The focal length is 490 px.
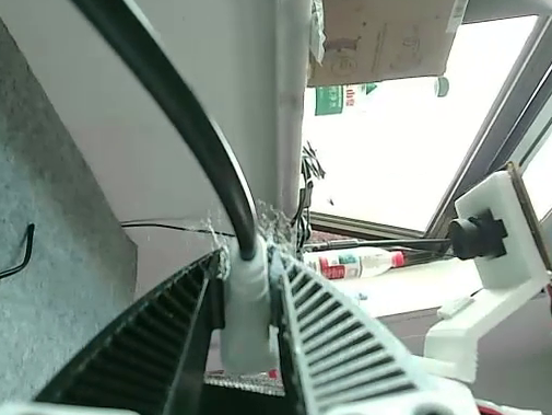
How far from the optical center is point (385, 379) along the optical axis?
8.5cm

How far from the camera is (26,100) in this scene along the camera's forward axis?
0.460m

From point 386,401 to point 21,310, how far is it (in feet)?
1.280

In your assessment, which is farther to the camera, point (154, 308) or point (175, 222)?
point (175, 222)

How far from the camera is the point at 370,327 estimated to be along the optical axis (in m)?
0.098

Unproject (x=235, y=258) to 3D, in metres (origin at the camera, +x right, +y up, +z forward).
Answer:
(-0.010, -0.012, 0.120)

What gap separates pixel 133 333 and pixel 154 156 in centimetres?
51.7

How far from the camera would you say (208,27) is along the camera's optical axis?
1.479 feet

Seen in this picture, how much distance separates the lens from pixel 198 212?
705mm

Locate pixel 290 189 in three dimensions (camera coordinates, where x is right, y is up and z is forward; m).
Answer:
(0.019, 0.024, 0.664)

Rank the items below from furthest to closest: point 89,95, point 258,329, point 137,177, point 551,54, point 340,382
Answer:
point 551,54 → point 137,177 → point 89,95 → point 258,329 → point 340,382

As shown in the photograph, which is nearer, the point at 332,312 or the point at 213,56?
the point at 332,312

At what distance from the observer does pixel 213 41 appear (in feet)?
1.522

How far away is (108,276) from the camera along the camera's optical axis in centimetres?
65.7

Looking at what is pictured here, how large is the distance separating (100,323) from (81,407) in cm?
56.0

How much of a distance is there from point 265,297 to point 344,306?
2.3 cm

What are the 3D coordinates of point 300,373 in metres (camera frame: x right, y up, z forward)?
(0.004, -0.029, 0.087)

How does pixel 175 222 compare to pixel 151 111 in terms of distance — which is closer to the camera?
pixel 151 111

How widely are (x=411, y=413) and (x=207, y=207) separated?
0.631 m

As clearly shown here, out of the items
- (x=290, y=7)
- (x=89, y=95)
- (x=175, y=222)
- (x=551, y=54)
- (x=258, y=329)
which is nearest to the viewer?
(x=258, y=329)

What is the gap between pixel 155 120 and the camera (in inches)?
21.27

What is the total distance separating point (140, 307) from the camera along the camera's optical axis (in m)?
0.103

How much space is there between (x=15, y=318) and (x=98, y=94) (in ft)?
0.771
